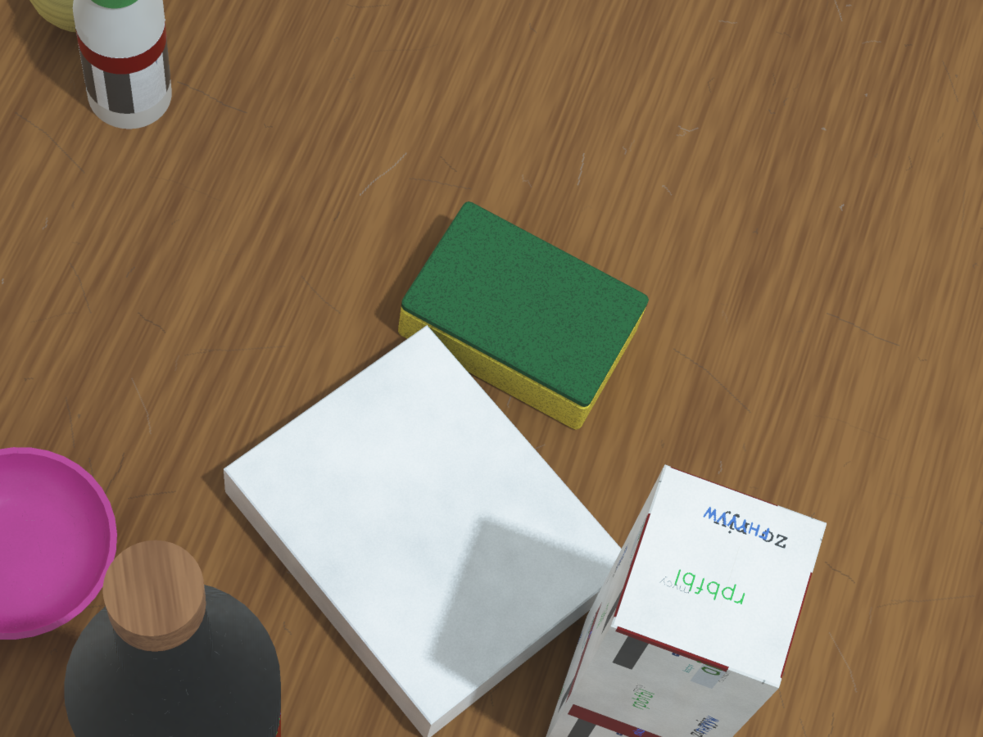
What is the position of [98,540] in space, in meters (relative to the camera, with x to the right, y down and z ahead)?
(-0.180, 0.079, 0.880)

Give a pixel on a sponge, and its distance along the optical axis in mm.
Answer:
(523, 314), 921 mm

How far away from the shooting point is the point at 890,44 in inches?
41.29

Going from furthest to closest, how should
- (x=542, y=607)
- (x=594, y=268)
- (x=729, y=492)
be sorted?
(x=594, y=268)
(x=542, y=607)
(x=729, y=492)

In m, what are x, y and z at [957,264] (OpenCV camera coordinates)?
(0.242, -0.054, 0.998)

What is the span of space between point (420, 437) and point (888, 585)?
0.24m

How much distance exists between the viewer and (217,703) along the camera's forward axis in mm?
646

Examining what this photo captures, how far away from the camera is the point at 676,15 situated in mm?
1042

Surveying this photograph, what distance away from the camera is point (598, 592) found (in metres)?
0.88

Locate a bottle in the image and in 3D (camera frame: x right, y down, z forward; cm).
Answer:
(171, 656), at (-9.9, 8.9, 59.7)

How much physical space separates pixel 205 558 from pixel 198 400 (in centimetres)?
8.0

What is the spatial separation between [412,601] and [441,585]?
0.01 m

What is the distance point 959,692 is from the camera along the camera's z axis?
0.91m

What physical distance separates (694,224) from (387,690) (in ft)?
0.96

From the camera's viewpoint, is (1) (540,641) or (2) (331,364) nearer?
(1) (540,641)

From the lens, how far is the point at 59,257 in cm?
94.8

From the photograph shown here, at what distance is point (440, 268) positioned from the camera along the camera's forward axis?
0.93 meters

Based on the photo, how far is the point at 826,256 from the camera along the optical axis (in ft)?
3.25

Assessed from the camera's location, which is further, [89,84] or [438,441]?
[89,84]
